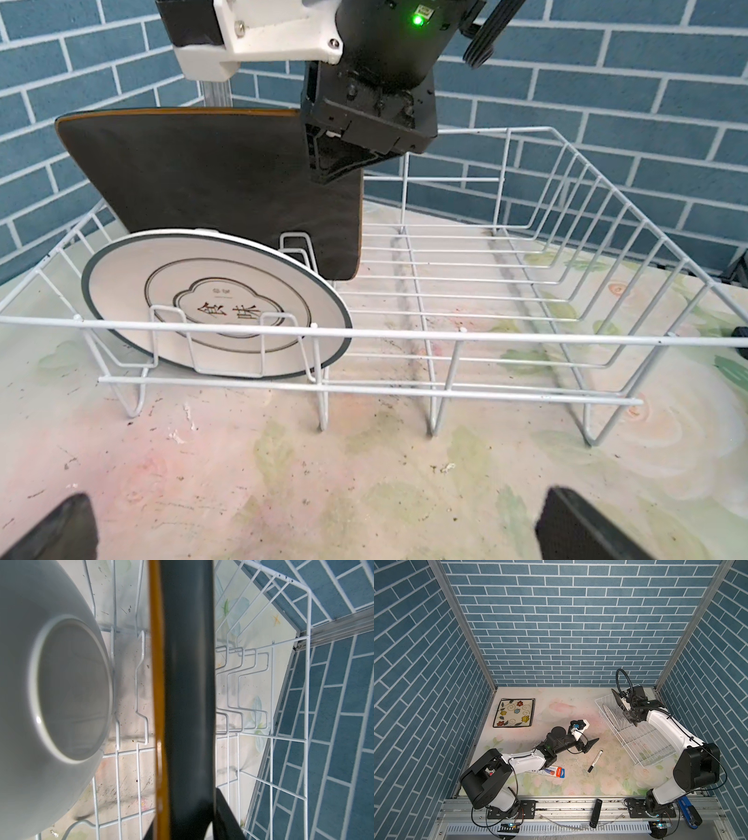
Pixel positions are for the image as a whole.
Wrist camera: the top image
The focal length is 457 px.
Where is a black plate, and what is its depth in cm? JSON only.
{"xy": [189, 167], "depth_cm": 30.8}
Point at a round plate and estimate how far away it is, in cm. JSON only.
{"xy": [219, 305], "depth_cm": 31.4}
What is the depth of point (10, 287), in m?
0.495
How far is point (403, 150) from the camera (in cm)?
23.0
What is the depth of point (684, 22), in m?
0.451
